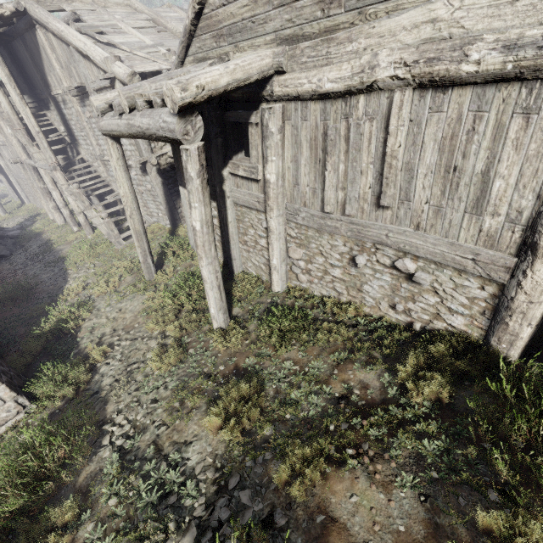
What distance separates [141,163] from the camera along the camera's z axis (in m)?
12.0

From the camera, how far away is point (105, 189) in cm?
1426

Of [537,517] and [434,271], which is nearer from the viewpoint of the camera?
[537,517]

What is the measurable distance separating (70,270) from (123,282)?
3947 millimetres

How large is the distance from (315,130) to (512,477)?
5.67 m

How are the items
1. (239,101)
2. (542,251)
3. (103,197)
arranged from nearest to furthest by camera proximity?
(542,251)
(239,101)
(103,197)

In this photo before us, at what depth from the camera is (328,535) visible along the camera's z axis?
2.89 meters

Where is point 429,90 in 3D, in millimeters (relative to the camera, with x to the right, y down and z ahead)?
(2140, -2450, 3672)

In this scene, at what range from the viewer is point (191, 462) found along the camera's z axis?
4.20 meters

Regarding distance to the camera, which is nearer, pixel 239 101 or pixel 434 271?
pixel 434 271

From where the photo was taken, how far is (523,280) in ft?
12.0

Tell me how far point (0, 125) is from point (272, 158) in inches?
759

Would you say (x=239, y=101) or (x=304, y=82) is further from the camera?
(x=239, y=101)

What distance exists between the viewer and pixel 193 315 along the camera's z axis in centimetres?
762

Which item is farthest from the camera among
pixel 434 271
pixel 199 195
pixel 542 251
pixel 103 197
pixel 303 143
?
pixel 103 197

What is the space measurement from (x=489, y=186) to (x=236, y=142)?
18.4ft

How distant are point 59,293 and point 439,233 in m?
13.3

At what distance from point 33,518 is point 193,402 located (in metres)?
2.56

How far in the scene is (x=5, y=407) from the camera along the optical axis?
231 inches

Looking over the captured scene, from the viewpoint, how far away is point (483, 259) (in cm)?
396

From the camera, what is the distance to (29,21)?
11.6 m

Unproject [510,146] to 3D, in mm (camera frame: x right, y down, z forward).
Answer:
(2890, -1514, 3285)

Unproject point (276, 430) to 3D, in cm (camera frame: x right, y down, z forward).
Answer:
(7, 247, 421)
